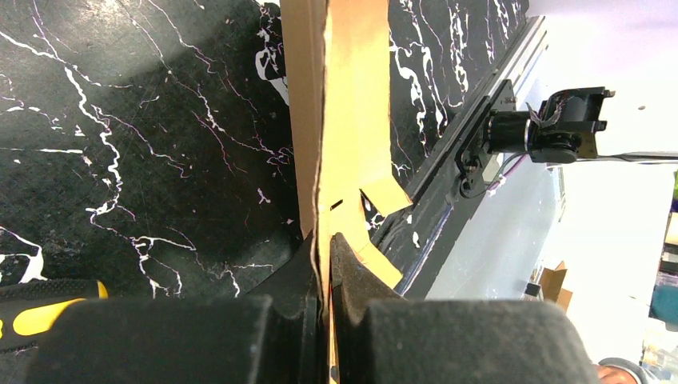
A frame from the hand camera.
Question: Seen from the camera, which is farther off, the surface at [558, 274] or the surface at [534, 190]?
Answer: the surface at [558, 274]

Question: What is the distance between the camera and the surface at [234, 18] (cm)?
Answer: 23.3 cm

Question: The surface at [595, 350] — depth (cm)?
Answer: 201.2 cm

Question: What's the depth to the surface at [85, 254] (cm)?
Answer: 19.1 cm

